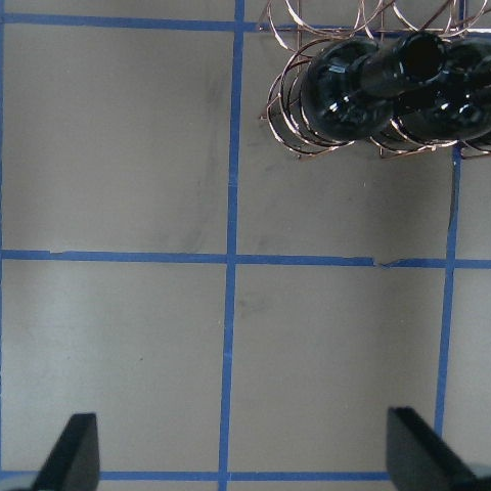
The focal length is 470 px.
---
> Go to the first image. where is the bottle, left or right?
right
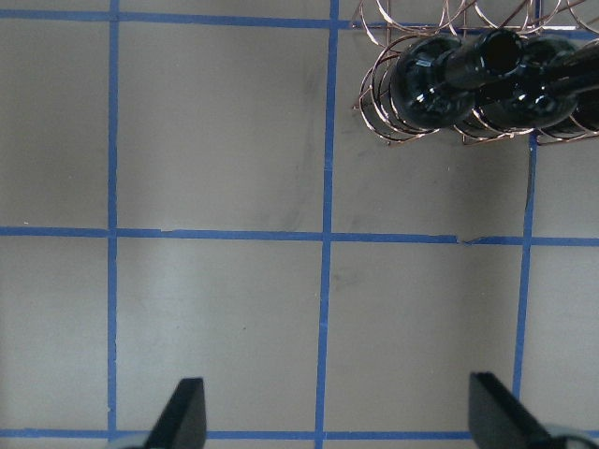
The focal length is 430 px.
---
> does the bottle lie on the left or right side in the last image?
right
